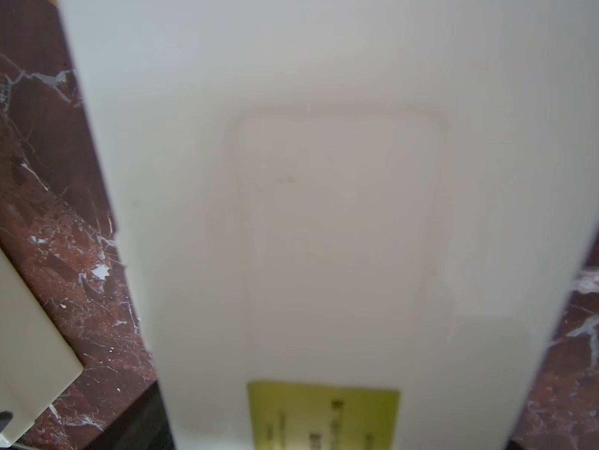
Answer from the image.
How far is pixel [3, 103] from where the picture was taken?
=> Measured from the camera, pixel [3, 103] is 19.7 cm away.
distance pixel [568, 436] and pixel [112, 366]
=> Pixel [568, 436] and pixel [112, 366] sit about 44.3 cm from each other.
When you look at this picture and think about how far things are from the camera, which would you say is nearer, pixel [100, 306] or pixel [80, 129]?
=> In this photo, of pixel [100, 306] and pixel [80, 129], the one closer to the camera is pixel [80, 129].
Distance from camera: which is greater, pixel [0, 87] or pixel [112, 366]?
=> As for pixel [0, 87] and pixel [112, 366], the farther away is pixel [112, 366].
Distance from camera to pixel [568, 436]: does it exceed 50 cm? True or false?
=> false
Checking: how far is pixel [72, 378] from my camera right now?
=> Judging by eye, pixel [72, 378] is 28.4 cm from the camera.
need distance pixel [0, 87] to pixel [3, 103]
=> As the crow flies, pixel [0, 87] to pixel [3, 103] is 1.1 cm.
